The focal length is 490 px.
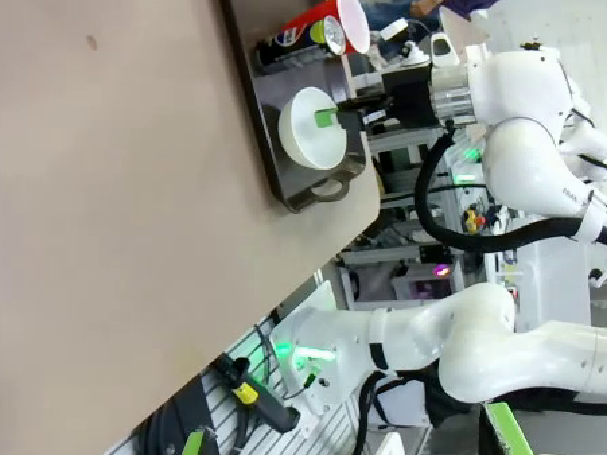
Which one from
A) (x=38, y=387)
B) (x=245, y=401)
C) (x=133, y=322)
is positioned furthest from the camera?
(x=245, y=401)

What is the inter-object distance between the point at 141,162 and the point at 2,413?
302mm

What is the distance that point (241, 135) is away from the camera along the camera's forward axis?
2.352ft

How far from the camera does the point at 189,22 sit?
0.608m

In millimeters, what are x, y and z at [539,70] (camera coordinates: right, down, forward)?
(275, -186, 508)

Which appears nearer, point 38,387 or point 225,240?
point 38,387

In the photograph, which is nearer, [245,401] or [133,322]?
[133,322]

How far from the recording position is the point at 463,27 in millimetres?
2394

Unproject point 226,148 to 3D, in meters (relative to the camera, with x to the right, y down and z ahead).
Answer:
(-0.108, -0.111, 0.676)

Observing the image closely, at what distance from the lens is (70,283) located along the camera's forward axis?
417mm

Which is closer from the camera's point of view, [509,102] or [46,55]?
[46,55]

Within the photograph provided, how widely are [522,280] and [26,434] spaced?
247.3cm

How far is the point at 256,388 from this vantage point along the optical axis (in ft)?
2.485

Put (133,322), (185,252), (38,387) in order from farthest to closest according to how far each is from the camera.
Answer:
(185,252), (133,322), (38,387)

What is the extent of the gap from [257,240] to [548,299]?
2121 millimetres

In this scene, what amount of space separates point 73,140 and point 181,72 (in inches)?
8.16

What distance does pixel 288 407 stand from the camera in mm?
827

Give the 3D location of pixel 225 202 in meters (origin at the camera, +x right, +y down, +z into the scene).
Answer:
(-0.107, -0.034, 0.664)

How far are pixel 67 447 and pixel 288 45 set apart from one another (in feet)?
1.811

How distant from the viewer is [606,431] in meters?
2.853

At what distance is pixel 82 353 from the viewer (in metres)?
0.420

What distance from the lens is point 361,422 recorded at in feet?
3.778

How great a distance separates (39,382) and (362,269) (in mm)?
2703
